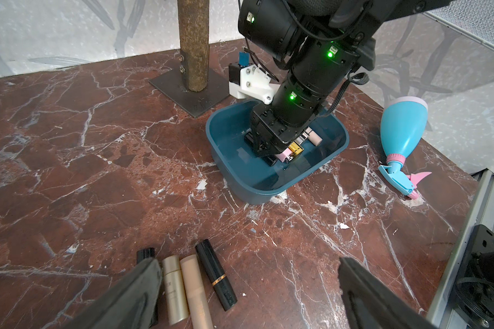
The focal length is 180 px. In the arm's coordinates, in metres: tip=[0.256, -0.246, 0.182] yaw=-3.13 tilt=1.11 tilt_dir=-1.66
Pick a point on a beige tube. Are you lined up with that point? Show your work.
Beige tube: pixel (198, 303)
Spot straight below the gripper: (222, 290)
Error right in the picture ≈ -0.026 m
Error up in the picture ≈ -0.012 m
Picture right, in the arm's axes = (cos(yaw), sin(yaw)) = (cos(-3.13), sin(-3.13)) = (-1.000, -0.012)
Picture up, in the arm's axes = (-sin(yaw), cos(yaw)) = (0.012, -1.000)
Move = error right × picture right + error up × picture up = -0.026 × (-1.000, -0.012) + (-0.012) × (0.012, -1.000) = (0.026, 0.012) m
Target = tip + move = (0.256, -0.246) + (0.026, 0.012) = (0.282, -0.234) m
Distance to move = √(0.026² + 0.012²) = 0.029 m
Lined up (within 0.02 m)? 0.029 ≥ 0.02, so no
